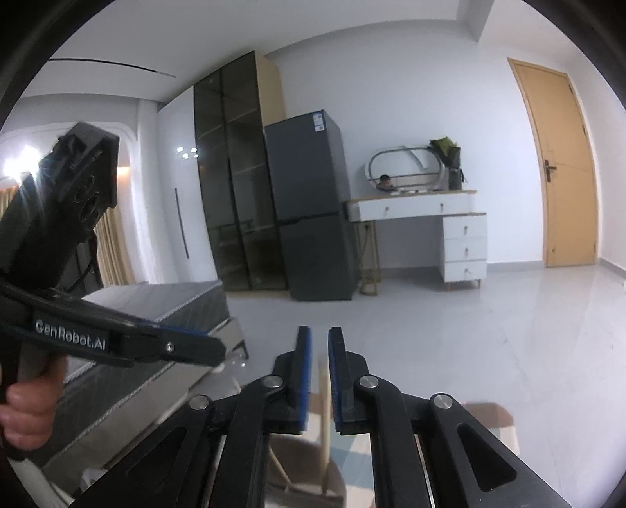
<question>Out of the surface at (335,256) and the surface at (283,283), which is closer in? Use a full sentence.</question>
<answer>Between the surface at (335,256) and the surface at (283,283), the one more in the foreground is the surface at (335,256).</answer>
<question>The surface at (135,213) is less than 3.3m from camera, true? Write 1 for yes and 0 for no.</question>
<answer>1</answer>
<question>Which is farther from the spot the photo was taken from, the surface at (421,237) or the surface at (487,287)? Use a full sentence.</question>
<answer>In this photo, of the surface at (421,237) and the surface at (487,287), the more distant one is the surface at (421,237).</answer>
